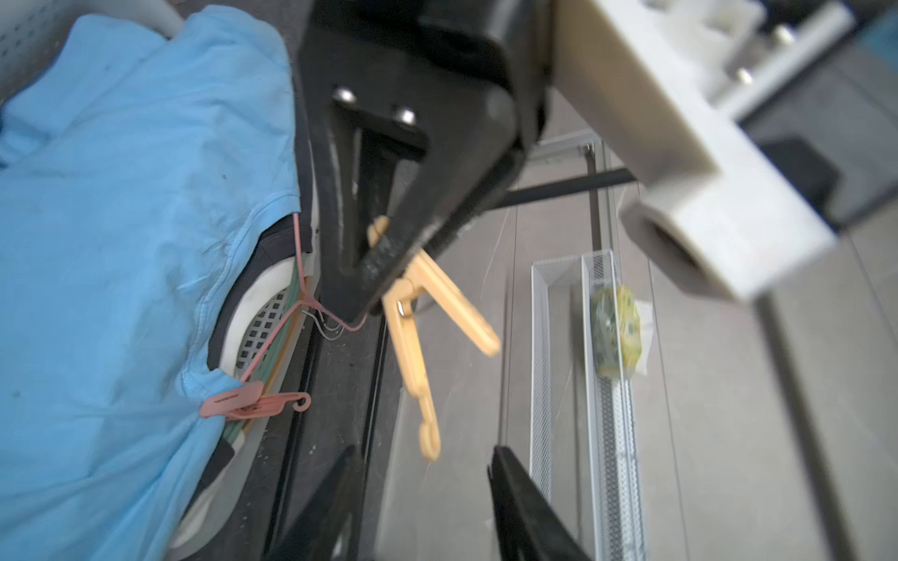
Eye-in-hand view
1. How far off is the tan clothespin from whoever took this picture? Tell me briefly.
Roughly 10.3 centimetres.
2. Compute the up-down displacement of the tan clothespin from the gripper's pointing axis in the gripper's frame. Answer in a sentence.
Move 4.2 centimetres up.
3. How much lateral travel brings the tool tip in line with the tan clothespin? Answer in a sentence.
It comes to 0.4 centimetres left.
